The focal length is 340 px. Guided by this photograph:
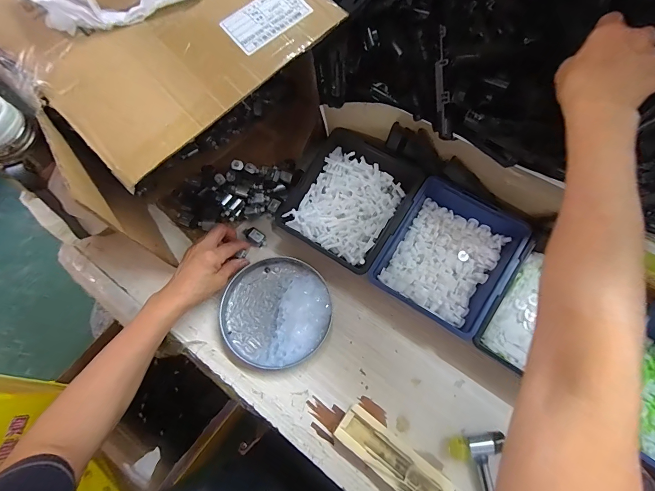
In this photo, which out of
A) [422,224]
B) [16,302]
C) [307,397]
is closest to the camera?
[307,397]

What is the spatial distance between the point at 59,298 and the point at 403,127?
1309 millimetres

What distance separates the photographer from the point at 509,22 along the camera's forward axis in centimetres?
35.9

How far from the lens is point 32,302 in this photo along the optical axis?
3.811 feet

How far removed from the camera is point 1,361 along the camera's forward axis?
1110 mm

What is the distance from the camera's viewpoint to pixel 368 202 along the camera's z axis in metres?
0.478

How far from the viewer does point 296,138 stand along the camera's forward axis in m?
0.552

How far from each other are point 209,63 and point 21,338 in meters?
1.290

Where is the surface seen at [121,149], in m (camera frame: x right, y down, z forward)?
(-0.199, -0.092, 0.330)

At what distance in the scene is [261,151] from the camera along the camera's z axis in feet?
1.875

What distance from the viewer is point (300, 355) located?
43.6cm

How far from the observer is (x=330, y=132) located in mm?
488

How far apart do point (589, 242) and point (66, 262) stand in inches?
24.83

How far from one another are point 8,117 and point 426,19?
17.54 inches

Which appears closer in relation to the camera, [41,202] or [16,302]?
[41,202]

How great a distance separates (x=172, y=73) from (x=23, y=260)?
4.073 feet

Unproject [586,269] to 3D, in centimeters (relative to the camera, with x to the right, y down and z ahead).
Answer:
(17.3, 1.6, 22.9)

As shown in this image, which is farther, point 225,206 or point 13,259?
point 13,259

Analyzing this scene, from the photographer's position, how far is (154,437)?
0.837 meters

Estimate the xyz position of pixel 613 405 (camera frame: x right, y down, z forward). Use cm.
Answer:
(16.6, 9.3, 19.8)

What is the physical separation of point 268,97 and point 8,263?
1.227m

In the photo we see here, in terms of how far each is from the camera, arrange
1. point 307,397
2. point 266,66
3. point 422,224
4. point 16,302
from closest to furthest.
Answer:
point 266,66, point 307,397, point 422,224, point 16,302

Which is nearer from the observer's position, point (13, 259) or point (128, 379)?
point (128, 379)
